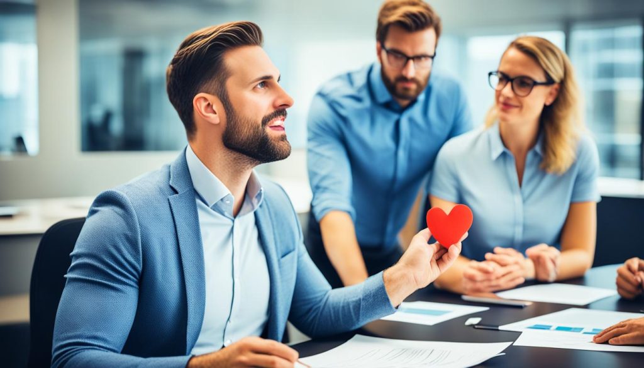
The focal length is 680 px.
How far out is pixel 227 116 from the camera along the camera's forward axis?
1.57 metres

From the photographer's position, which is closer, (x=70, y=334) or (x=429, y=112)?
(x=70, y=334)

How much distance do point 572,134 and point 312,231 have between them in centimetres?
102

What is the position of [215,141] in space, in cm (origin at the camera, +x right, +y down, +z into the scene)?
(-25, -10, 157)

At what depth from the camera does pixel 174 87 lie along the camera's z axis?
163 cm

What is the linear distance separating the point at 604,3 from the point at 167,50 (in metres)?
3.29

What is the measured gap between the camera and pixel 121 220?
1345 mm

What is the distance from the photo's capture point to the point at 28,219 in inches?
134

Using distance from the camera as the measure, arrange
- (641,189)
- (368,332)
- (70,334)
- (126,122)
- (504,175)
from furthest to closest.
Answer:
(126,122), (641,189), (504,175), (368,332), (70,334)

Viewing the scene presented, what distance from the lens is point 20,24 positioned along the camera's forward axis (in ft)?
14.9

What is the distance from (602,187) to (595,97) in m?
1.46

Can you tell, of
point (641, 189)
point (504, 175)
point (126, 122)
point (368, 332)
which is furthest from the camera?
point (126, 122)

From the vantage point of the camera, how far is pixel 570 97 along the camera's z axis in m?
2.37

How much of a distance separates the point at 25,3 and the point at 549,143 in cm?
366

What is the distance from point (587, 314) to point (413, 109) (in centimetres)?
109

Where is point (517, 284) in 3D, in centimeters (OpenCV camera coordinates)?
(59, 30, 206)

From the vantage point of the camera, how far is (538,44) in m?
2.30

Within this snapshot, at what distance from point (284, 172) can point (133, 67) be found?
1.48m

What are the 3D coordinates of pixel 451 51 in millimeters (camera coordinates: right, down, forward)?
(1112, -1137, 5875)

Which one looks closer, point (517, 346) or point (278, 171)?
point (517, 346)

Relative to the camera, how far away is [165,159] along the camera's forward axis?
16.8ft

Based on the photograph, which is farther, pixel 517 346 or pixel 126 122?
pixel 126 122

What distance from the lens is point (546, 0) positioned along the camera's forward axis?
5305 millimetres
